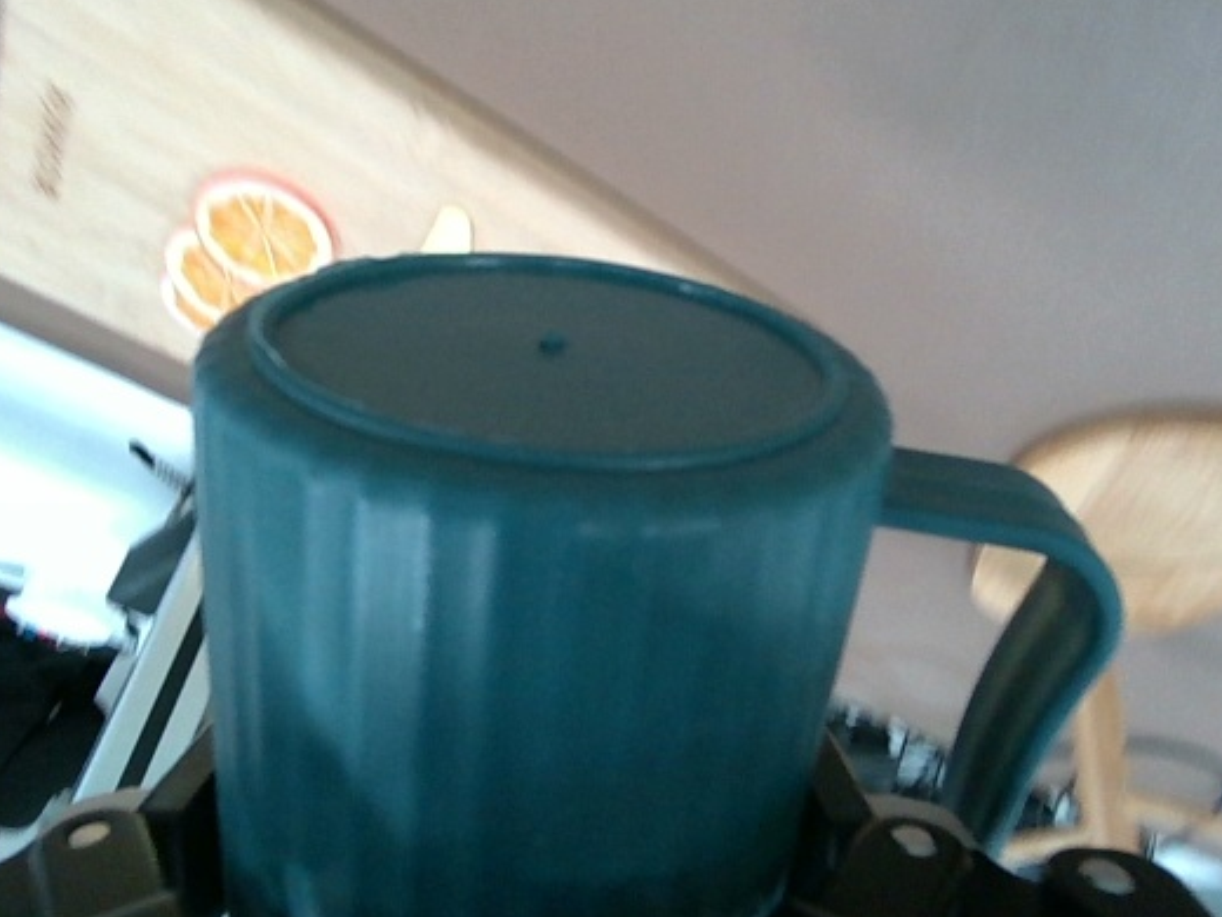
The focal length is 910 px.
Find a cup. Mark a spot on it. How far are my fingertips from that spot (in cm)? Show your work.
Where the fingertips would meet: pixel (521, 752), depth ~ 16.4 cm
Cup: pixel (527, 586), depth ~ 7.7 cm
Ahead = object depth - fingertip depth = 7.7 - 16.4 = -8.7 cm
Right of the fingertips ~ 0.6 cm
Down from the fingertips ~ -4.7 cm
Straight-line distance = sqrt(ahead**2 + right**2 + down**2) = sqrt((-8.7)**2 + 0.6**2 + (-4.7)**2) = 9.9 cm
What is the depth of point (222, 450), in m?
0.084
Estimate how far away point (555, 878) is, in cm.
9.1
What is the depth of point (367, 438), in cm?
7.9
